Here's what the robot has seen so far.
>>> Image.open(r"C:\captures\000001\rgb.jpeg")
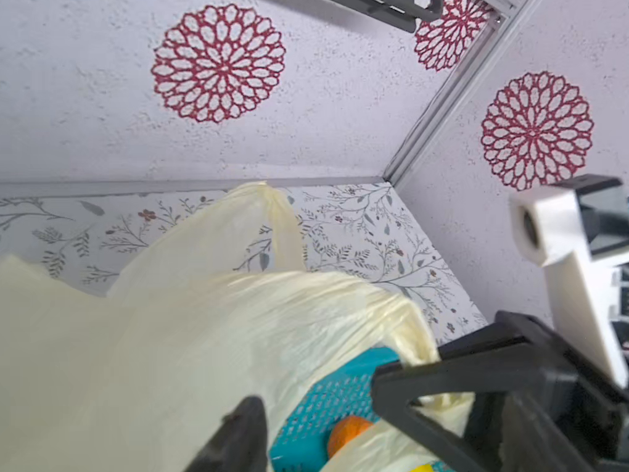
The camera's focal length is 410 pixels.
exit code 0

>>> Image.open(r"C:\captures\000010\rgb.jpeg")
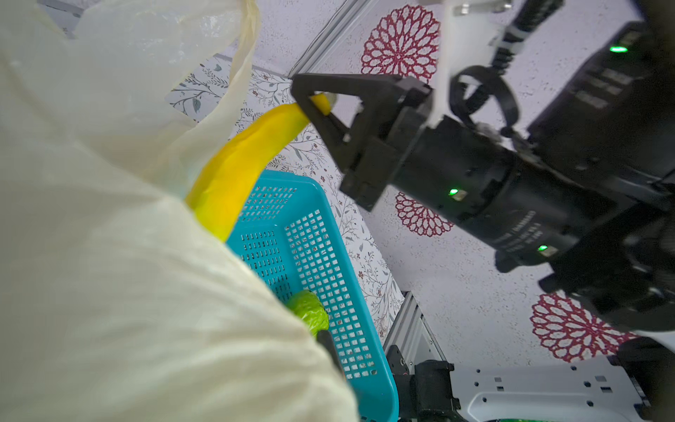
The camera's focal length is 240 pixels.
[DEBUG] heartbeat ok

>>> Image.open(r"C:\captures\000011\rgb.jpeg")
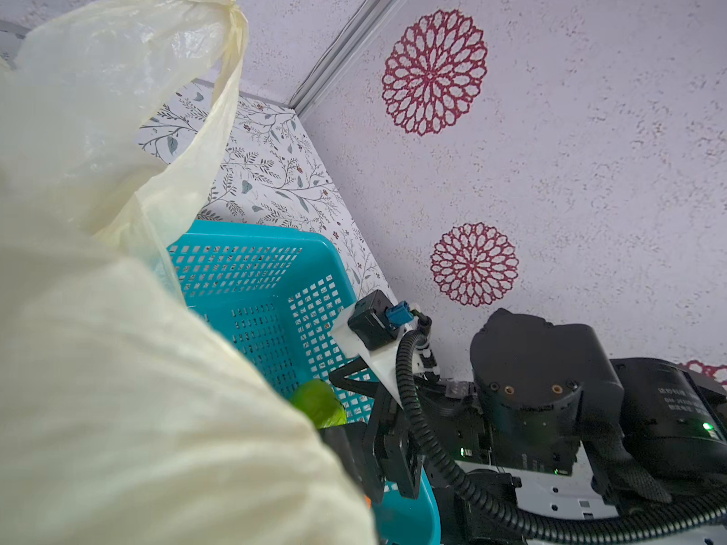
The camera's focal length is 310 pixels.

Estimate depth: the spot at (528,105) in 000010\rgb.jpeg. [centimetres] ~49.7 centimeters.
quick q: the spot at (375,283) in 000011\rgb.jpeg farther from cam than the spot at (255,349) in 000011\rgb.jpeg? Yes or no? Yes.
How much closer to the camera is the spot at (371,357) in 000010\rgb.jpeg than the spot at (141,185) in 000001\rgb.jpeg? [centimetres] 23.7 centimeters.
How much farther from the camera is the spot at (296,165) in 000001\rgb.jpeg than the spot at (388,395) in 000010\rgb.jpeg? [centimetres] 42.2 centimeters.
